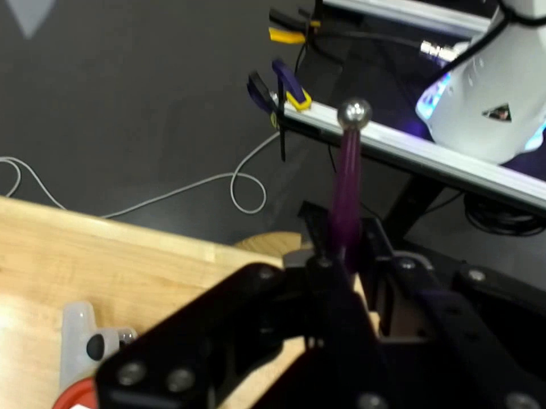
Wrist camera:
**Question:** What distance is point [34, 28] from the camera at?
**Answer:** 1.9 m

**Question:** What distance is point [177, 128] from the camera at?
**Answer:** 1.6 m

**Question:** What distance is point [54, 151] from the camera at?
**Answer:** 1.6 m

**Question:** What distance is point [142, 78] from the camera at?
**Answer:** 1.7 m

